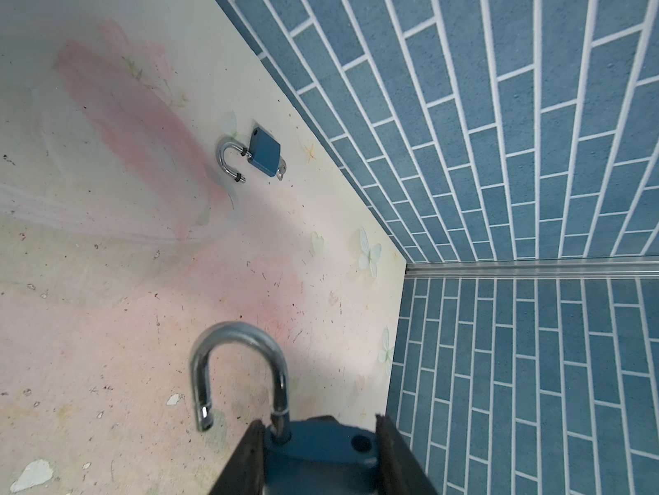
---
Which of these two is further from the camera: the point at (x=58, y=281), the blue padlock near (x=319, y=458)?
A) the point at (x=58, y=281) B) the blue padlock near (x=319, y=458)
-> A) the point at (x=58, y=281)
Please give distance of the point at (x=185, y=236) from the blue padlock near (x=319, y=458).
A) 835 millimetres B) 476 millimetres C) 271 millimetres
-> C) 271 millimetres
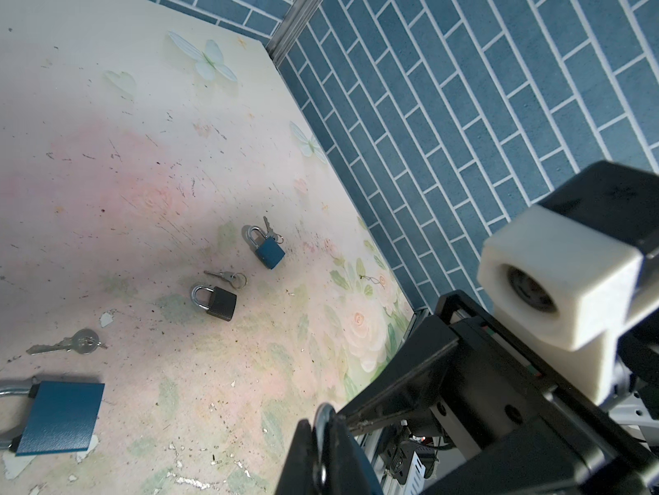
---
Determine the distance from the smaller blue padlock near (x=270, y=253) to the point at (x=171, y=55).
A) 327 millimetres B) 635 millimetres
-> A) 327 millimetres
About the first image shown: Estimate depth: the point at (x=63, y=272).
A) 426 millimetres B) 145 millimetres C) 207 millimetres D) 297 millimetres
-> C) 207 millimetres
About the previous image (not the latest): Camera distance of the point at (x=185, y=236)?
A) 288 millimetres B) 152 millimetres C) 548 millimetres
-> A) 288 millimetres
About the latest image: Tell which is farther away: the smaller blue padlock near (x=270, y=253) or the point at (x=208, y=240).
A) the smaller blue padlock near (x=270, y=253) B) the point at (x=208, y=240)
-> A) the smaller blue padlock near (x=270, y=253)
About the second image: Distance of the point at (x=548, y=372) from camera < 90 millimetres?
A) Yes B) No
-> B) No
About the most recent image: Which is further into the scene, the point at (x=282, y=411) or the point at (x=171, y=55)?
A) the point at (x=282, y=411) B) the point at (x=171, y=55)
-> B) the point at (x=171, y=55)
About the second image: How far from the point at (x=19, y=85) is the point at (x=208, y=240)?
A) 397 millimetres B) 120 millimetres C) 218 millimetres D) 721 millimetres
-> C) 218 millimetres
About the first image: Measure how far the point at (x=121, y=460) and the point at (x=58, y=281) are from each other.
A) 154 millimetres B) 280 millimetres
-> A) 154 millimetres
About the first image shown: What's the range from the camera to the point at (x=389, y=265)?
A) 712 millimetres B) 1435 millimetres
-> A) 712 millimetres
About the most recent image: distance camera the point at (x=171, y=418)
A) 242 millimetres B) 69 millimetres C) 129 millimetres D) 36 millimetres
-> A) 242 millimetres
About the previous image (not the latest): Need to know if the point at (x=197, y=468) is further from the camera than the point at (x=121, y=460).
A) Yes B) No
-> A) Yes
